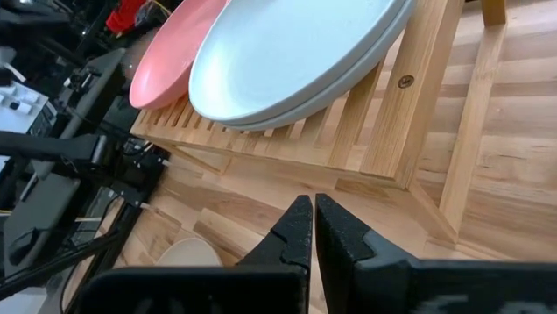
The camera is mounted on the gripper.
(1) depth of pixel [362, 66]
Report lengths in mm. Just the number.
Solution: 145
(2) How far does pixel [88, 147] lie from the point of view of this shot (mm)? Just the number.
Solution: 569
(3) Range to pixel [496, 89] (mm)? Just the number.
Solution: 289
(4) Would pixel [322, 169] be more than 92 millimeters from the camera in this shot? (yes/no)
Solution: Yes.
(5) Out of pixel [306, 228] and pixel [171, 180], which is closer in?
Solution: pixel [306, 228]
